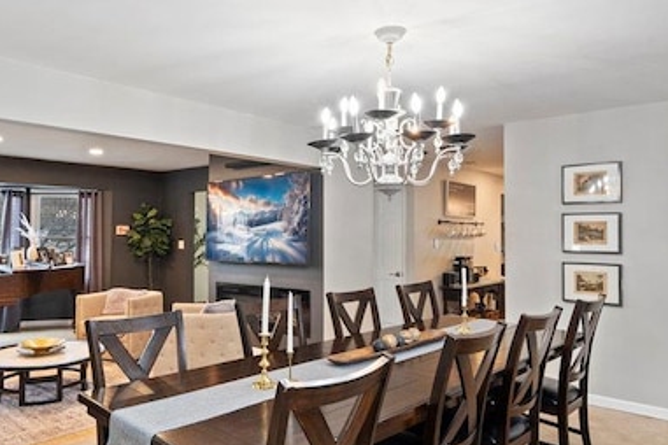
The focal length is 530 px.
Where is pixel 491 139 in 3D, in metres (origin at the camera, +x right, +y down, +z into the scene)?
(1.68, -0.90, 5.84)

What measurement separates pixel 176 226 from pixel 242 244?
292 cm

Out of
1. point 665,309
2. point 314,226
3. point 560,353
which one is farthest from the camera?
point 314,226

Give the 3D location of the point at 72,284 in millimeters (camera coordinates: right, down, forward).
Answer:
(-3456, 823, 6732)

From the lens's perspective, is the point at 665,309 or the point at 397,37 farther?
the point at 665,309

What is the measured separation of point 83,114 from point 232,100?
1.14m

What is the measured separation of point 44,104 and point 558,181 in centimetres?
421

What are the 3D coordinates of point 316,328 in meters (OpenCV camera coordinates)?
(-0.20, 1.11, 5.52)

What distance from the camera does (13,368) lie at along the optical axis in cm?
394

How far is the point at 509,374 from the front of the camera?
252cm

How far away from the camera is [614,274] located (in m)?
4.60

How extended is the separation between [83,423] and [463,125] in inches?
162

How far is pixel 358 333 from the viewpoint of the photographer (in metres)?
3.45

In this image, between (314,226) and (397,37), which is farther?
(314,226)

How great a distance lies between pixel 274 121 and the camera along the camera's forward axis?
488cm

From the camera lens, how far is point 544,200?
499cm

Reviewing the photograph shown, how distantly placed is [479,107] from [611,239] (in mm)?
1562

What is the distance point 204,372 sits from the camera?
2460 mm

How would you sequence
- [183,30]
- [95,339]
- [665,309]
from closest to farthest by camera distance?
[95,339]
[183,30]
[665,309]

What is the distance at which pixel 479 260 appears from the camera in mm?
8260

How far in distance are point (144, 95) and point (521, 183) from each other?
345cm

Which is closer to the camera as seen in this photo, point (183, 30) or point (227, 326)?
point (183, 30)

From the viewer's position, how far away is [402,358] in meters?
2.81
